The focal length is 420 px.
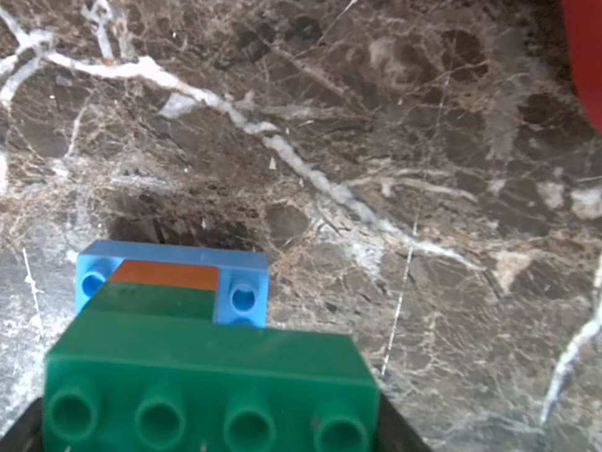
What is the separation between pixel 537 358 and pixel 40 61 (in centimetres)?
22.0

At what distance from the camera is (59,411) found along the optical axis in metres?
0.075

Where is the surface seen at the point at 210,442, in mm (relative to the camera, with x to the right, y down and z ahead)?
(-17, 37, 80)

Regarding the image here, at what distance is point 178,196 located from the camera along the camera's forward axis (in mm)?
155

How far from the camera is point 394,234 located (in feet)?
0.567

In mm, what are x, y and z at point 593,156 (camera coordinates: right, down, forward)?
(103, -25, 178)

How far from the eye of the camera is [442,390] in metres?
0.191

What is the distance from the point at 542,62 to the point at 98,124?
16.3cm

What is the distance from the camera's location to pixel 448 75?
163 mm

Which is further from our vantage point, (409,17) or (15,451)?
(409,17)

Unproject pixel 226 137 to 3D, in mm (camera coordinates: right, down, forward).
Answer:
(-28, -31, 154)

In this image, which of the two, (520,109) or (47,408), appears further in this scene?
(520,109)

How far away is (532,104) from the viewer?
0.558 ft

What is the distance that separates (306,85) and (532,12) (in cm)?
8.2

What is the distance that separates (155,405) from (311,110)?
0.111m

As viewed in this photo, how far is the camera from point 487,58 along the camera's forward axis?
0.164 meters

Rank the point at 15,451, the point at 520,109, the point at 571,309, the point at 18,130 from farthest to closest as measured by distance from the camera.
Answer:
the point at 571,309, the point at 520,109, the point at 18,130, the point at 15,451

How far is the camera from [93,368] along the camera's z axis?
0.250ft

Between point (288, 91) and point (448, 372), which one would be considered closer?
point (288, 91)

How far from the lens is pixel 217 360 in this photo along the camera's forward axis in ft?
0.269

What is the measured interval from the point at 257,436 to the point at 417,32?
0.446 ft

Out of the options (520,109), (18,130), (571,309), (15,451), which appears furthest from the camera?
(571,309)

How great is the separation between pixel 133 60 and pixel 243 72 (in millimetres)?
41
